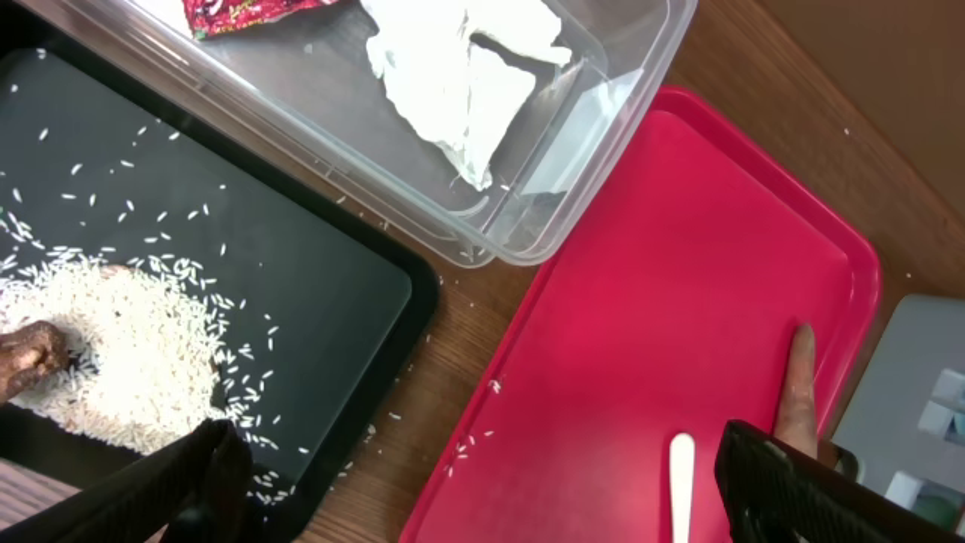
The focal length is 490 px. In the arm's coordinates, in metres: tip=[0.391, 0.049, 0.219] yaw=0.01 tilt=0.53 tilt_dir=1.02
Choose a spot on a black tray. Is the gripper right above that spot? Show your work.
Black tray: at (317, 269)
Where the gripper would land: (376, 320)
Offset right in the image ≈ -0.036 m
Offset up in the image ≈ 0.032 m
Image right, in the arm's axes = (cos(yaw), sin(yaw)) = (cos(0.01), sin(0.01)) = (1.000, 0.010)
Image up, in the arm's axes = (-sin(yaw), cos(yaw)) = (-0.010, 1.000)
Move = offset right · image right + offset up · image up = -0.036 · (1.000, 0.010) + 0.032 · (-0.010, 1.000) = (-0.036, 0.032) m
New position = tip + move = (0.391, 0.049) + (-0.036, 0.032) = (0.355, 0.081) m
Length of the move = √((-0.036)² + 0.032²) = 0.048 m
Lined up (within 0.02 m)? 0.048 ≥ 0.02, so no
